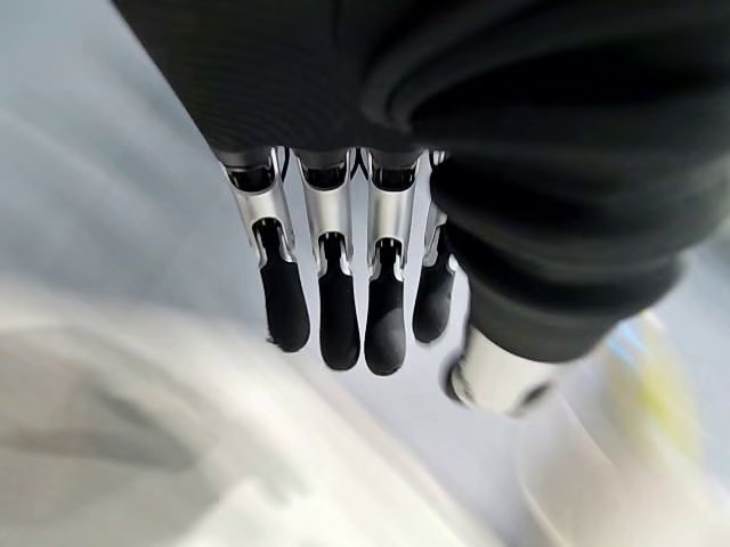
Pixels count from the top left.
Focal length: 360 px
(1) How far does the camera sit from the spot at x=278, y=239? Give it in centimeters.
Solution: 13.8 centimetres.
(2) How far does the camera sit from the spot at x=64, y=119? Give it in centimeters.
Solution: 44.0 centimetres.
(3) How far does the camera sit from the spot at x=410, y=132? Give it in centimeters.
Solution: 6.5 centimetres.
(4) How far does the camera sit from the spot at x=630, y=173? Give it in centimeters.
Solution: 4.9 centimetres.
